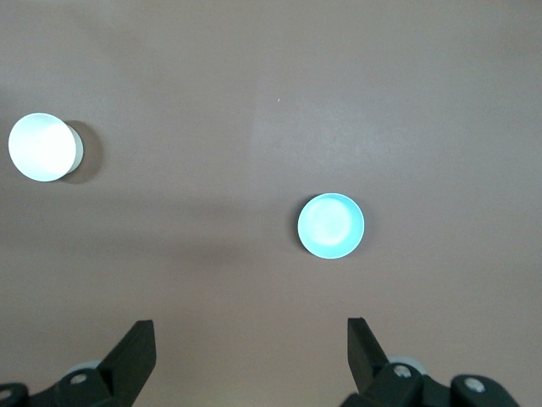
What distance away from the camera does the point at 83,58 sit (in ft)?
1.981

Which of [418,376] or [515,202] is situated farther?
[515,202]

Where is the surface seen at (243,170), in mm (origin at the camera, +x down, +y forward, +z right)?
(-64, 622, -56)

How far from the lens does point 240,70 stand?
0.601 metres

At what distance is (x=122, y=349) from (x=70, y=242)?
62.6 cm

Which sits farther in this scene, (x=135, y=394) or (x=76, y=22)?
(x=76, y=22)

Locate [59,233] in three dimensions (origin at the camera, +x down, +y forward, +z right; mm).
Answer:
(57, 642, -422)

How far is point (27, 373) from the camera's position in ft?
2.212

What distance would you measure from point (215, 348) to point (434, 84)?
661 mm

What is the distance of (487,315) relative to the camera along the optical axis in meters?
0.643

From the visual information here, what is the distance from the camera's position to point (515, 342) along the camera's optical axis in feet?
2.127

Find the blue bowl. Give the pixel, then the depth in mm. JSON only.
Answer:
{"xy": [331, 226], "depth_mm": 625}

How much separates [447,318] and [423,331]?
0.054 metres

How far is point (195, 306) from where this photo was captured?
65.3 centimetres

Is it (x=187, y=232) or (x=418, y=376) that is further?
(x=187, y=232)

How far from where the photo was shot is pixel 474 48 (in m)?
0.588

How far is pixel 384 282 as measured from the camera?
0.641 m

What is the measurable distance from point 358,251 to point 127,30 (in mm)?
598
